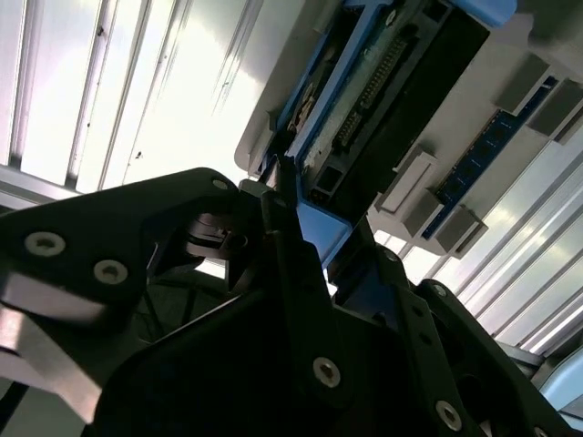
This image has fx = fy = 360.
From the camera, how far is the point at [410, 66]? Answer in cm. Depth: 10.0cm.
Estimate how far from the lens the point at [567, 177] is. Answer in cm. 29.9cm.
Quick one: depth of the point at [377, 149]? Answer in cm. That's 11.1cm.
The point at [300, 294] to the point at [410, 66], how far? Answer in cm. Around 7.0cm.
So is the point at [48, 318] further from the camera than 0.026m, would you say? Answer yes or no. Yes.
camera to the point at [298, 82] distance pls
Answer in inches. I'd estimate 9.5in.
